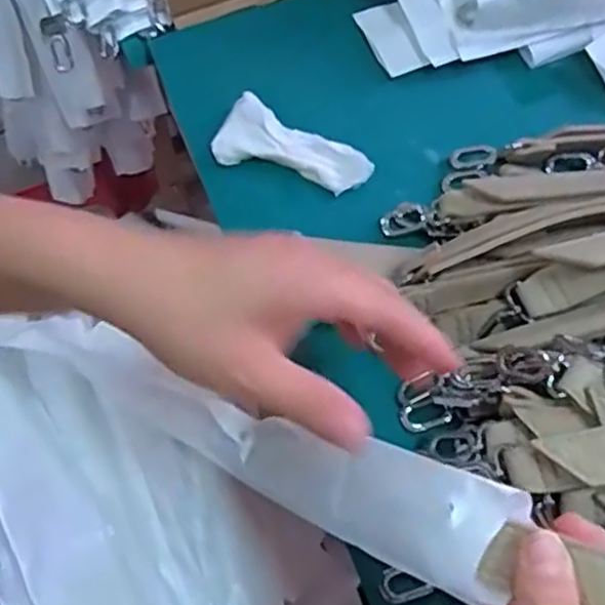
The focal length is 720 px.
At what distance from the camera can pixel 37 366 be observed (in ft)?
1.73

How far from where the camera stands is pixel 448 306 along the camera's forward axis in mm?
402

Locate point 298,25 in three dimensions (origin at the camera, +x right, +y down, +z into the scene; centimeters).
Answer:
(-0.2, -19.4, 49.2)

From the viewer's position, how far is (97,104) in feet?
2.00

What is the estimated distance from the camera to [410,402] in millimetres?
397

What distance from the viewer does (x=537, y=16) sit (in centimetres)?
46.8

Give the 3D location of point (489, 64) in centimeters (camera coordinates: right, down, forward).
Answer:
(12.7, -16.2, 47.8)

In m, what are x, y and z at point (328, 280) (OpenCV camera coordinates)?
(0.010, -0.009, 0.281)

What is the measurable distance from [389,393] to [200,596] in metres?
0.17

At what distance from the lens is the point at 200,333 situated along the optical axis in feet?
0.90

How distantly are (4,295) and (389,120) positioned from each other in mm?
272

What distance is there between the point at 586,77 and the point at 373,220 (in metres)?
0.19

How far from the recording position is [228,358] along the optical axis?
10.84 inches

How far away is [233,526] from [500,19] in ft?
1.24

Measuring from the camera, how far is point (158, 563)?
1.480 feet

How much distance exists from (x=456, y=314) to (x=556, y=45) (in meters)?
0.22

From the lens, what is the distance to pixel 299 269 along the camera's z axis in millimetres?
277
